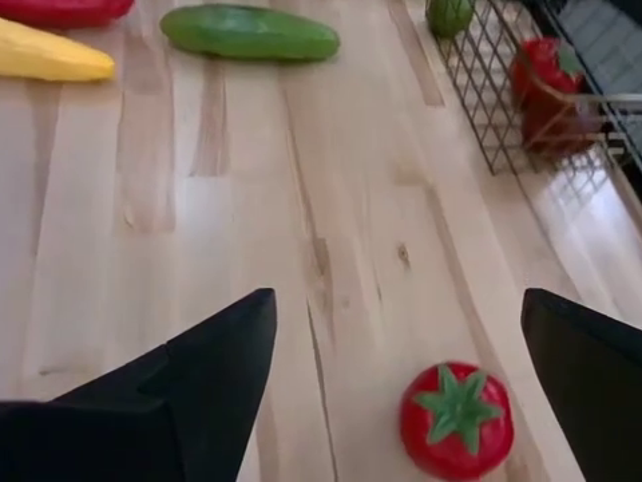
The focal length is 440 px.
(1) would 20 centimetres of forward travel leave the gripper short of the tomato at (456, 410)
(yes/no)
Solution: no
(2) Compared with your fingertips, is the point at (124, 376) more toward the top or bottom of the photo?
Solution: bottom
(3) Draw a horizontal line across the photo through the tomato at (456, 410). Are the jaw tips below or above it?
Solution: above
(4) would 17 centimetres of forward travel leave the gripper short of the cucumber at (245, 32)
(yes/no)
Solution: yes
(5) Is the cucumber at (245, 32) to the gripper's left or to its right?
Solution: left
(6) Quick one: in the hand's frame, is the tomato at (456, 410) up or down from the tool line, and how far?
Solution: 11.9 centimetres down
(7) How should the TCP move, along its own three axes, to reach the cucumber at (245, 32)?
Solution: 12.5 centimetres left, 9.2 centimetres up, 34.1 centimetres forward
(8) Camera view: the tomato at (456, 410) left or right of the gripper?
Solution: right
